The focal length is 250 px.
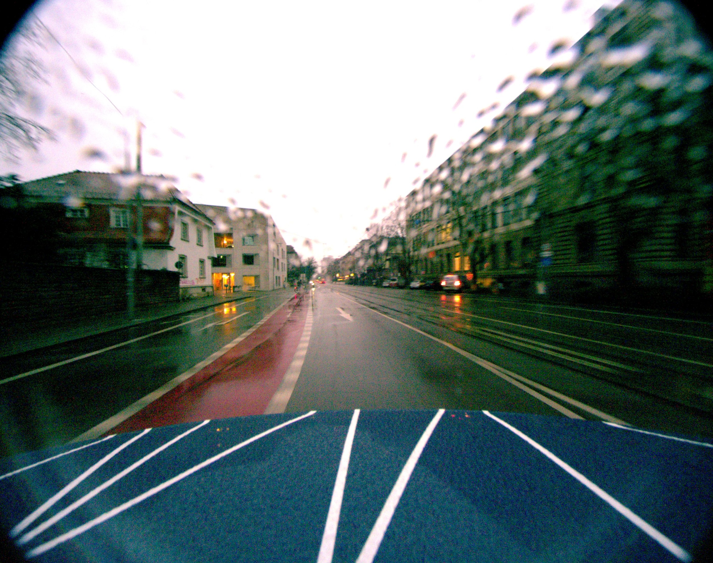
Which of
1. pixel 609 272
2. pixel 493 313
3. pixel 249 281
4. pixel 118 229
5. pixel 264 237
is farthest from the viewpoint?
pixel 249 281

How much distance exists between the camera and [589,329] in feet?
24.1

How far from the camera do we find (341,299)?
21024 millimetres

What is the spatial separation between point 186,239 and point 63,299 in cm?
1331

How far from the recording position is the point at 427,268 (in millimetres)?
47350

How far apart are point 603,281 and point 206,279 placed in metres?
34.5

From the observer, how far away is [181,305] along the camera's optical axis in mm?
18289

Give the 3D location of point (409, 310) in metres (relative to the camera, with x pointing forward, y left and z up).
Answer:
(12.39, -2.55, -1.31)

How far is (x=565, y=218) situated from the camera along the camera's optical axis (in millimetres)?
20704

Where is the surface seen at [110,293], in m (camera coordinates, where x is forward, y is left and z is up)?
(12.52, 12.39, -0.45)

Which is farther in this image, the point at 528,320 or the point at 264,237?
the point at 264,237

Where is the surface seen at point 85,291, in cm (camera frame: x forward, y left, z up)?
(1120, 1218, -34)

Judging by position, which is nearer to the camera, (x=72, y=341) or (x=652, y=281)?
(x=72, y=341)

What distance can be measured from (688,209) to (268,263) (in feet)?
147

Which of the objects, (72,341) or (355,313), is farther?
(355,313)

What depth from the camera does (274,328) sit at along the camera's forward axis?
917 cm

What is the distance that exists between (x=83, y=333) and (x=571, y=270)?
29412mm

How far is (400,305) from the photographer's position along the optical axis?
50.3 ft

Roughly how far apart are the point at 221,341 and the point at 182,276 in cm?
1812

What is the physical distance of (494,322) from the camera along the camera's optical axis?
8.76m

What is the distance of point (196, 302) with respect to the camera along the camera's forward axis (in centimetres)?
2025

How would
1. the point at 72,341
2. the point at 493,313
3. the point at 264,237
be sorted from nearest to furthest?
the point at 72,341 < the point at 493,313 < the point at 264,237

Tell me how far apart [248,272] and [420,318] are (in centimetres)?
3812
